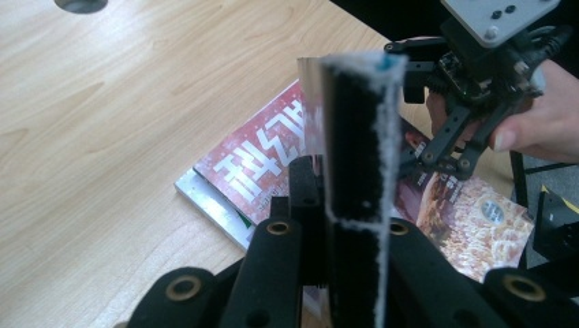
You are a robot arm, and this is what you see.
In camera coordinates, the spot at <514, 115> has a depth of 200 mm.
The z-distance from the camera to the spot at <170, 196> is 245 mm.
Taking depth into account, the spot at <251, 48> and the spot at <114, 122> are 173 mm apart.
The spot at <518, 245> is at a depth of 268 mm.
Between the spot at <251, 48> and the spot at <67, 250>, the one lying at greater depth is the spot at <251, 48>.
